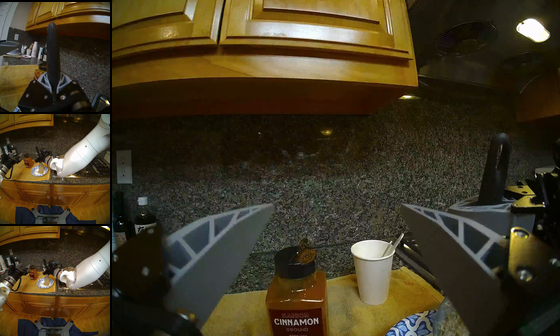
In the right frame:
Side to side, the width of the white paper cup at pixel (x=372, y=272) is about seven centimetres.
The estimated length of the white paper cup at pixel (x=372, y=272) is thirteen centimetres.
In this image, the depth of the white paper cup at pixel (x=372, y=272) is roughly thirty-four centimetres.
